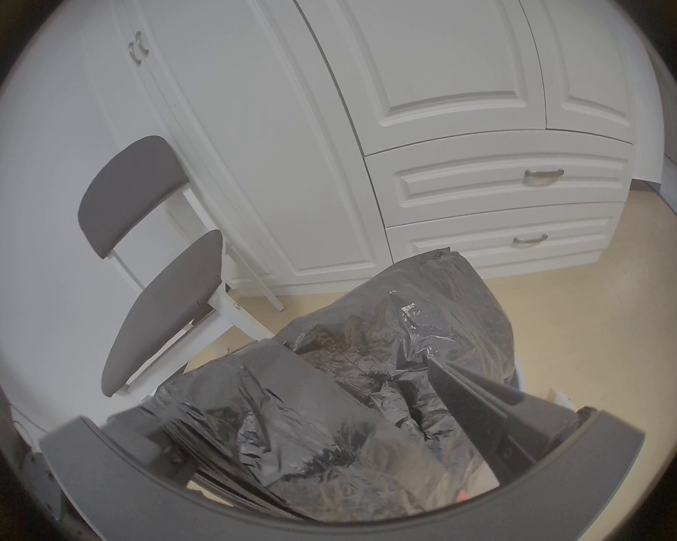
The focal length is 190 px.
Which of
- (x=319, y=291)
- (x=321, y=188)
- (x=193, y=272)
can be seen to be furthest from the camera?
(x=319, y=291)

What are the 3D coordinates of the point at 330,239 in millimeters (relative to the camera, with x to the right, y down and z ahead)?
(-24, -89, 533)

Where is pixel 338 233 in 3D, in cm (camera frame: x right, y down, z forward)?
(0.1, -10.1, 51.2)

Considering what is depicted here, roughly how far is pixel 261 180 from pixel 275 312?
56.1 centimetres

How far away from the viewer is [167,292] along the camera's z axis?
11.56 inches

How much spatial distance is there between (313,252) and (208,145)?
0.430 meters

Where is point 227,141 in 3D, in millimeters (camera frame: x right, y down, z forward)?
(-268, -313, 356)

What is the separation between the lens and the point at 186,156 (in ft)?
1.284

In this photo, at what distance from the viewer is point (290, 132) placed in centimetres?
33.2

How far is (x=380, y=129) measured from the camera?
0.302 metres

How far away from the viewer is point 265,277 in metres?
0.755

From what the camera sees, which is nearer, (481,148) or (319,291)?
(481,148)

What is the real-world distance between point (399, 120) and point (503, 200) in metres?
0.297

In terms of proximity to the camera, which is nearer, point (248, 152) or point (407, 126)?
point (407, 126)

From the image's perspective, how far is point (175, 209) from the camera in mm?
554

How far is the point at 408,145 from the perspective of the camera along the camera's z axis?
0.313 metres

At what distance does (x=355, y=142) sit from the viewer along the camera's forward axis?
12.95 inches

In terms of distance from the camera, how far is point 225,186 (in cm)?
45.7

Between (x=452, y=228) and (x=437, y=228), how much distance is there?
3.7 centimetres

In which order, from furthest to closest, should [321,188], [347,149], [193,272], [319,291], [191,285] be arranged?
[319,291] → [321,188] → [347,149] → [193,272] → [191,285]

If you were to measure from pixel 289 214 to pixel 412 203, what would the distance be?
12.56 inches

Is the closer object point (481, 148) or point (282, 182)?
point (481, 148)

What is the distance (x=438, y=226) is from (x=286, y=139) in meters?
0.409
